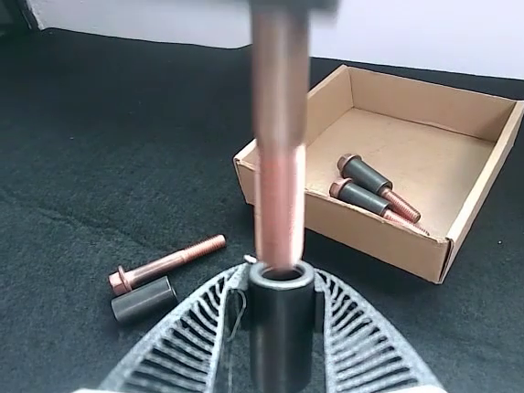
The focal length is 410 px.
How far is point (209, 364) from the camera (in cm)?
9.0
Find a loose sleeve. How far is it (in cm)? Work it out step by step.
Pixel: (144, 300)
Opposite edges: (137, 288), (149, 315)
Size in the image = sqrt((149 - 137)^2 + (315 - 288)^2) = 30 px
True size: about 1.9 cm
Depth = focal length * true size / size in the image = 410 * 1.9 / 30 = 26.0 cm
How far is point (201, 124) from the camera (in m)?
0.45
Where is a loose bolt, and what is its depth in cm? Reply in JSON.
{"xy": [169, 261], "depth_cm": 28.1}
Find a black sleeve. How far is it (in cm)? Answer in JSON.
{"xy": [279, 330], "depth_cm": 11.8}
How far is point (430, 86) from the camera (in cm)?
34.1
